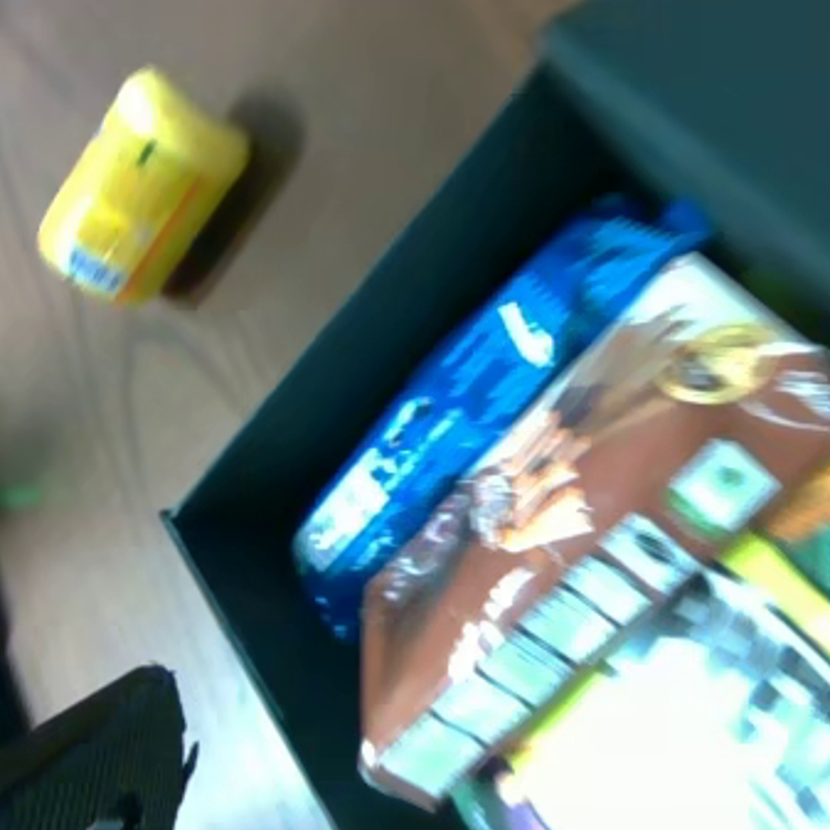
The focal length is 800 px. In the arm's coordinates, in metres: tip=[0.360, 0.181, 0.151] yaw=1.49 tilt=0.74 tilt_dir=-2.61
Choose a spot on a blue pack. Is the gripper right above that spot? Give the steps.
Blue pack: at (481, 378)
Going straight down, the gripper lands at: (713, 648)
Error right in the image: about -0.071 m
Error up in the image: about 0.075 m
Image right, in the arm's axes = (cos(yaw), sin(yaw)) = (cos(1.49), sin(1.49)) = (0.081, 0.997)
Image up, in the arm's axes = (-sin(yaw), cos(yaw)) = (-0.997, 0.081)
Move = error right * image right + error up * image up = -0.071 * (0.081, 0.997) + 0.075 * (-0.997, 0.081) = (-0.081, -0.065) m
Target = tip + move = (0.360, 0.181) + (-0.081, -0.065) = (0.279, 0.116) m
Length of the move = sqrt((-0.081)^2 + (-0.065)^2) = 0.104 m
Lined up (within 0.02 m)? 0.104 >= 0.02, so no
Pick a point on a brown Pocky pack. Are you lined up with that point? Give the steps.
Brown Pocky pack: at (700, 412)
Going straight down, the gripper lands at: (713, 648)
Error right in the image: about 0.003 m
Error up in the image: about 0.053 m
Image right, in the arm's axes = (cos(yaw), sin(yaw)) = (cos(1.49), sin(1.49)) = (0.081, 0.997)
Image up, in the arm's axes = (-sin(yaw), cos(yaw)) = (-0.997, 0.081)
Move = error right * image right + error up * image up = 0.003 * (0.081, 0.997) + 0.053 * (-0.997, 0.081) = (-0.053, 0.007) m
Target = tip + move = (0.360, 0.181) + (-0.053, 0.007) = (0.307, 0.188) m
Length of the move = sqrt((-0.053)^2 + 0.007^2) = 0.053 m
Lined up (within 0.02 m)? 0.053 >= 0.02, so no
